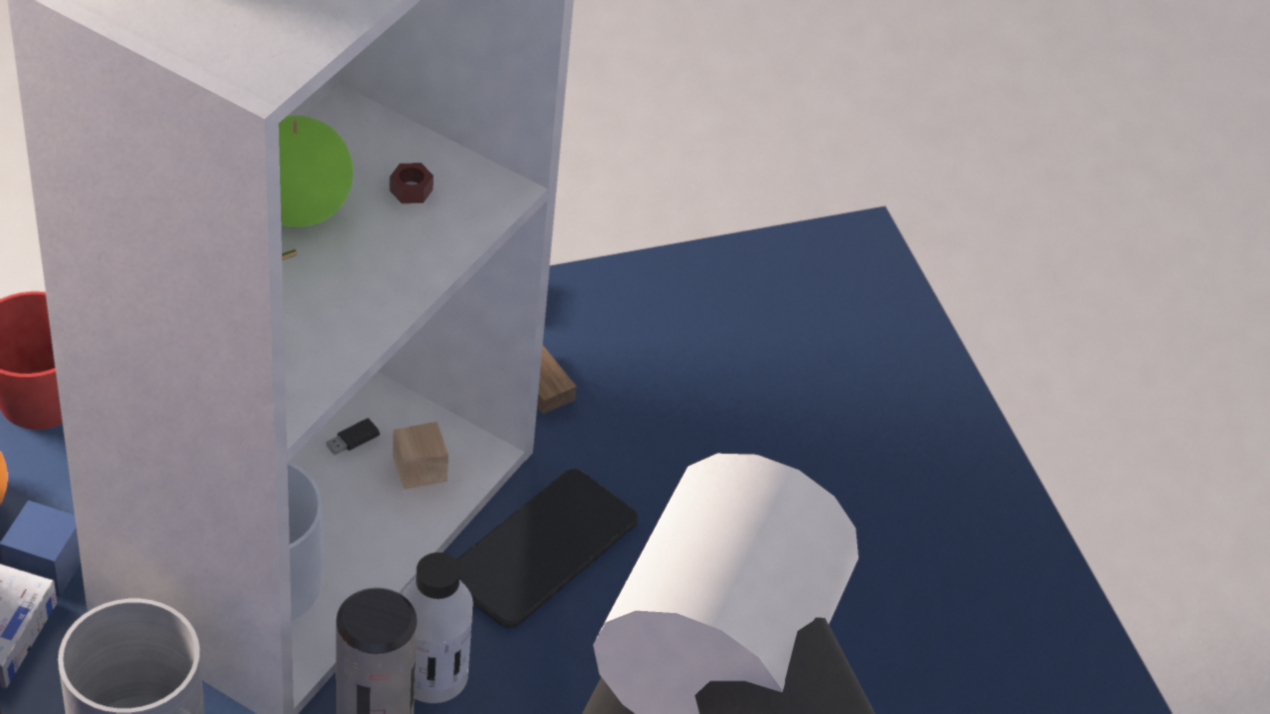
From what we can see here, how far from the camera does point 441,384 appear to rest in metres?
1.851

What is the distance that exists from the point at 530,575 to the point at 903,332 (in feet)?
1.342

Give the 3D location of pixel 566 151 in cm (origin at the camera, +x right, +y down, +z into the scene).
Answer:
(-8.7, -26.1, 304.7)

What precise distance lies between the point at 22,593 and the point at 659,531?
67.7 cm

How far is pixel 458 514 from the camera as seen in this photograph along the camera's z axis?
5.903ft

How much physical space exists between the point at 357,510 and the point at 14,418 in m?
0.274

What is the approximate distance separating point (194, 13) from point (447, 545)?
0.596 metres

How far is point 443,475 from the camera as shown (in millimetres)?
1811

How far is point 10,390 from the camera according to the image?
70.34 inches

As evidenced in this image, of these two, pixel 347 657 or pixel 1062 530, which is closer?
pixel 347 657

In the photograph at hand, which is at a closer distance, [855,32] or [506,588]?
[506,588]

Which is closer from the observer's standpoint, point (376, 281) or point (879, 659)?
point (376, 281)

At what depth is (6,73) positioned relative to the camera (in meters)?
3.051

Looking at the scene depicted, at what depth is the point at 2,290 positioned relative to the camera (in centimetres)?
280.1

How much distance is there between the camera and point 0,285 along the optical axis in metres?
2.806

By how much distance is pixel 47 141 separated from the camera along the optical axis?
137.7 centimetres

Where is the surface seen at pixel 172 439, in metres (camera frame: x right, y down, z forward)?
(-0.290, 0.052, 1.508)

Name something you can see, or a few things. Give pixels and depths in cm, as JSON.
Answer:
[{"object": "bottle", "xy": [441, 628], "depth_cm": 163.4}]
